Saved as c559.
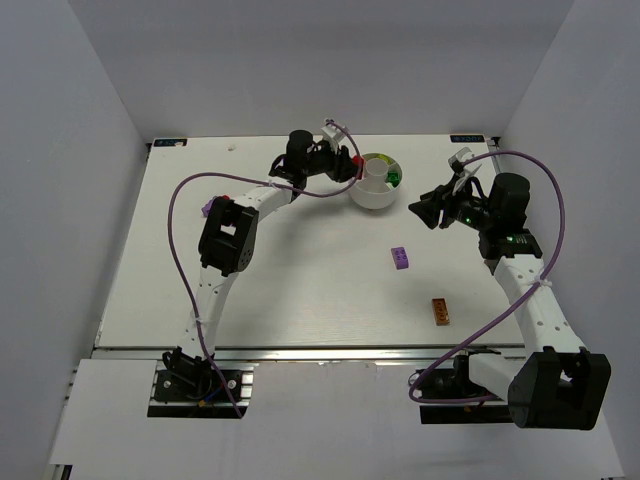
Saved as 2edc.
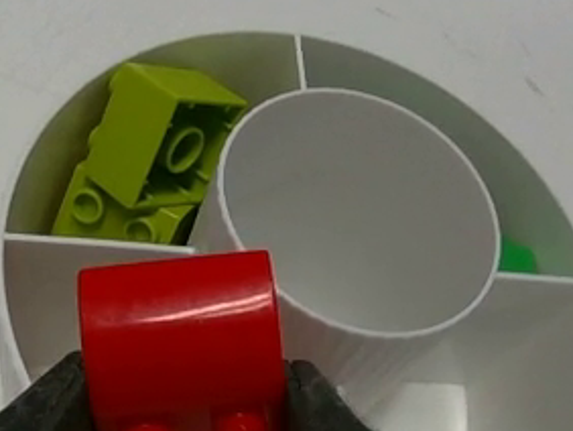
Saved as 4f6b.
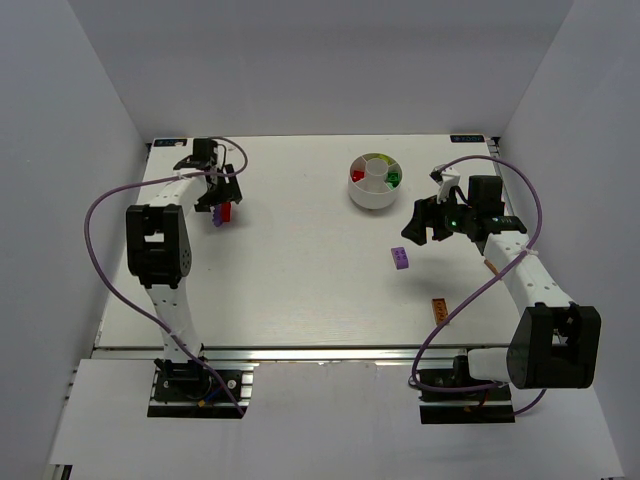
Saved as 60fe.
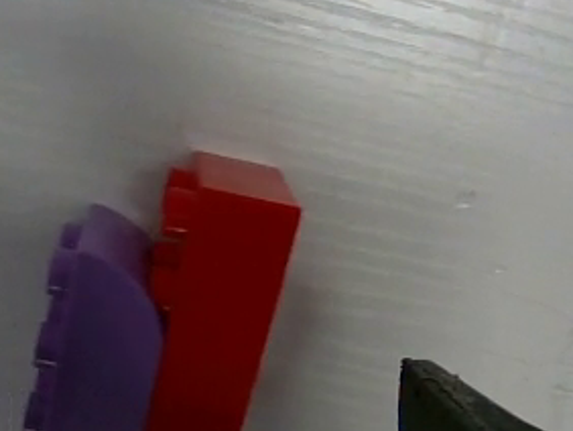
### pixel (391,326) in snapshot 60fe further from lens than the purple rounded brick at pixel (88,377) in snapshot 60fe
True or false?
True

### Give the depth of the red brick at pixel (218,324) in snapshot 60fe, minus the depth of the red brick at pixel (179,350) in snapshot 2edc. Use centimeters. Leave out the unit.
2.3

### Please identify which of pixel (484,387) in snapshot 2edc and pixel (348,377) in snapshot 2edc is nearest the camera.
pixel (348,377) in snapshot 2edc

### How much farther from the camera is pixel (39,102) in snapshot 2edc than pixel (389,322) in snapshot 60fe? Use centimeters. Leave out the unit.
12.0

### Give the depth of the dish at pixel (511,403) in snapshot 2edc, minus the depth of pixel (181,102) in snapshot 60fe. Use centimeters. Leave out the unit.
6.3

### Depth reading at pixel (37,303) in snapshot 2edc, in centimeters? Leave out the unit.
17.0

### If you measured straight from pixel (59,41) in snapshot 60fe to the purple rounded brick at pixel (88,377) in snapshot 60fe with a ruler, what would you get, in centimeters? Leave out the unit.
6.7

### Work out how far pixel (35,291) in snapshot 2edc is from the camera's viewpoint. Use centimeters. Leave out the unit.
17.0

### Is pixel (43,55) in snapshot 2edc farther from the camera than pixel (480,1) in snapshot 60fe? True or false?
True

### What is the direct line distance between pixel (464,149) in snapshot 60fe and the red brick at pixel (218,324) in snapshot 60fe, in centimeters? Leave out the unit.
6.8

